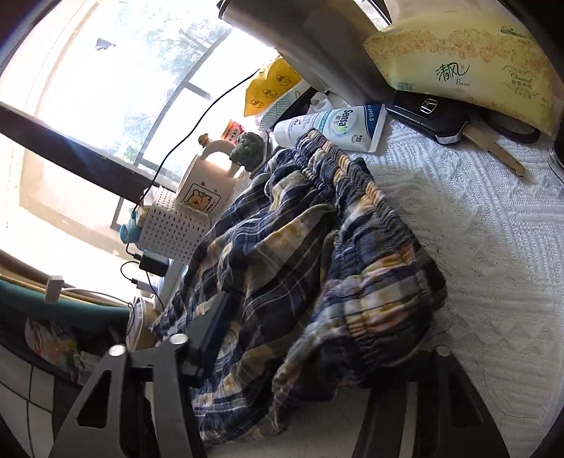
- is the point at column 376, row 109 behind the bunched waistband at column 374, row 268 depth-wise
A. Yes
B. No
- A.
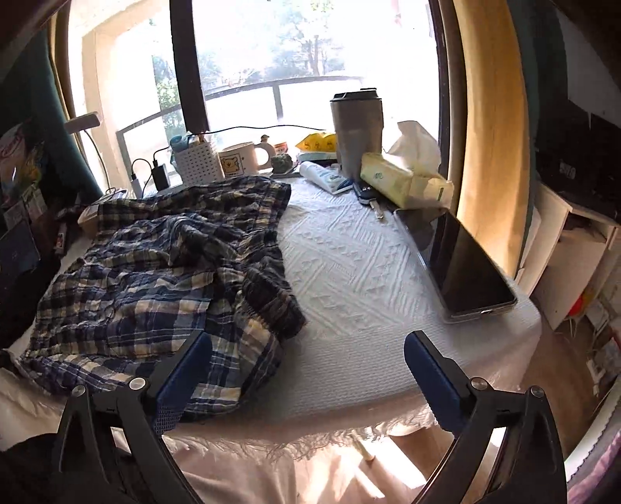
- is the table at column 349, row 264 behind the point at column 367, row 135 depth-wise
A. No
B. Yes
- A.
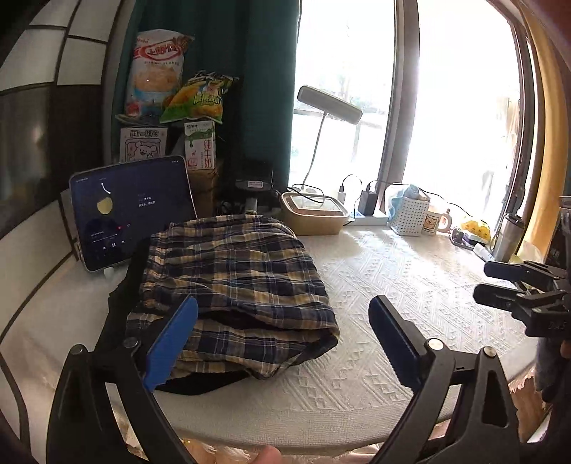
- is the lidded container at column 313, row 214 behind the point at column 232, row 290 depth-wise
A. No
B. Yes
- B.
